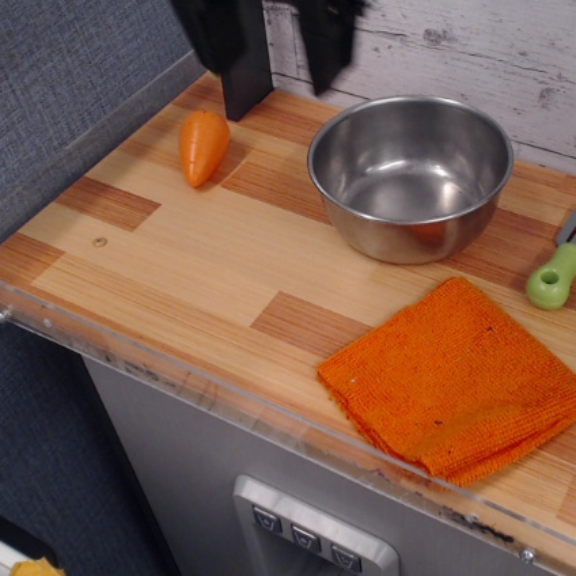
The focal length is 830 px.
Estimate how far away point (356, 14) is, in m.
0.327
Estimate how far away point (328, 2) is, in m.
0.320
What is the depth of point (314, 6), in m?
0.321
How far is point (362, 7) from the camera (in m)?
0.325
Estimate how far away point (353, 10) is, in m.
0.326
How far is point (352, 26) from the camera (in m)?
0.351
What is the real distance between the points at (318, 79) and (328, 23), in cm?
3.0
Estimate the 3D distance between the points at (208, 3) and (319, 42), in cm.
6.2
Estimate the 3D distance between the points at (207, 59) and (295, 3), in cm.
6.7
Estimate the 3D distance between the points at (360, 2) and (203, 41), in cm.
8.2
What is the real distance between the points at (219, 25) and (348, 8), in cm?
7.5
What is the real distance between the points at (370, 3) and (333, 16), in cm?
1.6
